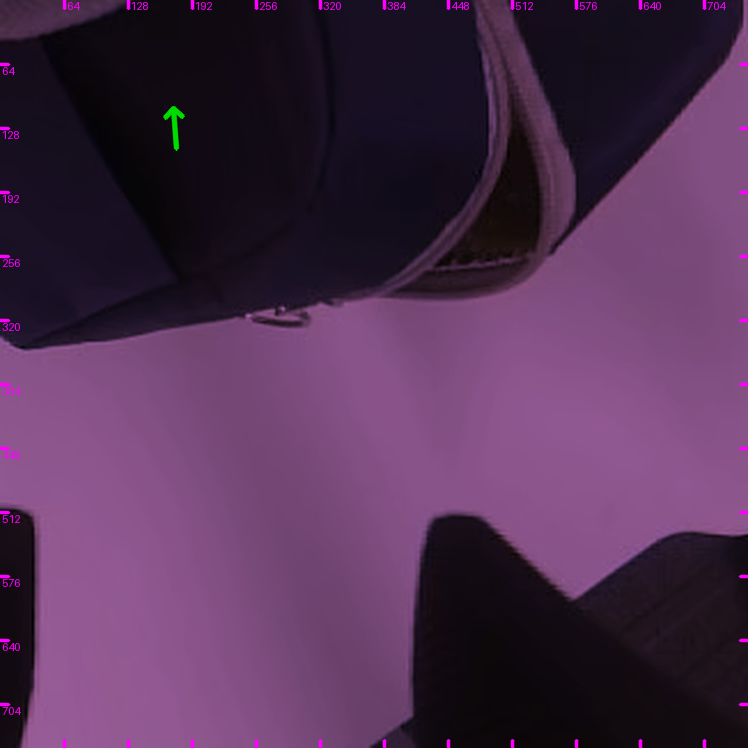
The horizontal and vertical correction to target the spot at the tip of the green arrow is one centimetre to the left and three centimetres up.
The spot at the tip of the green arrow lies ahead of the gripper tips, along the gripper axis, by twelve centimetres.
